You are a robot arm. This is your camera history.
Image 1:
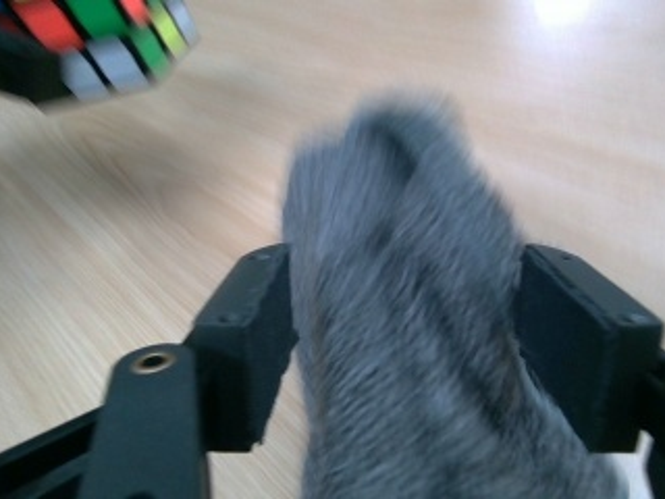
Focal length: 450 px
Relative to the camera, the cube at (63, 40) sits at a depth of 179 mm.
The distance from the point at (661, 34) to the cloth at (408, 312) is 220 mm.
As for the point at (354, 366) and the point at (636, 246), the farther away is the point at (636, 246).
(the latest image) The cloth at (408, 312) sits 130 mm from the camera.
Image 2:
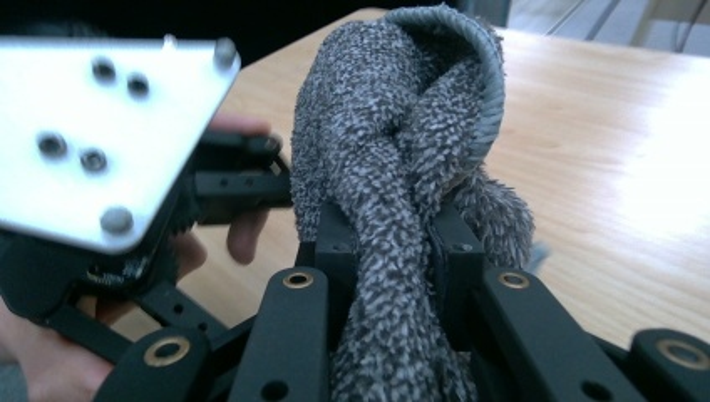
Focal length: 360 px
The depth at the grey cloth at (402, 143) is 90 mm.
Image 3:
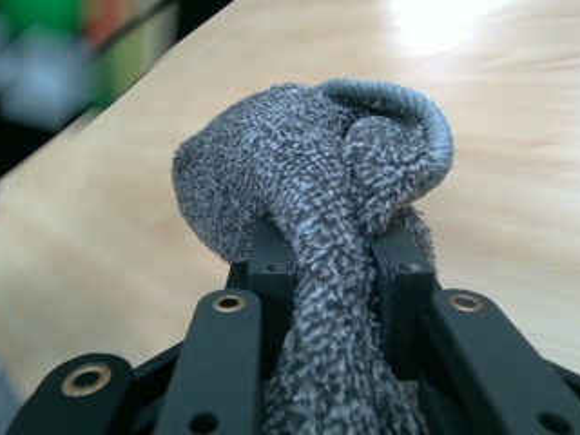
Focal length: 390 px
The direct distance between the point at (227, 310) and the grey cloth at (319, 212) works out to 28 mm.
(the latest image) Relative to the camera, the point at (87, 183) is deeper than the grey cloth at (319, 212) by 267 mm.
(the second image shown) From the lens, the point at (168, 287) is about 117 mm away.
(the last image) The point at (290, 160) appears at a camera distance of 91 mm.
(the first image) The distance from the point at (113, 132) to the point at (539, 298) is 297 mm.
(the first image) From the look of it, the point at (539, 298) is 88 mm from the camera.
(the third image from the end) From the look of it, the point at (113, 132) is 305 mm from the camera.
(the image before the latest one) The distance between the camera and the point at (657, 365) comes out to 54 mm.
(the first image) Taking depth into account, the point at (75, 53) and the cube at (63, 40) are 5 mm apart.
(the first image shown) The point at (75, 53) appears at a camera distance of 182 mm.
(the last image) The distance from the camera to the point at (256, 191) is 96 mm.
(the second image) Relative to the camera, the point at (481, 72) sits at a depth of 91 mm.
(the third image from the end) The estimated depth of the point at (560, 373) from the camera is 80 mm.
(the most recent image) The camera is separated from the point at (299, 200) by 85 mm.
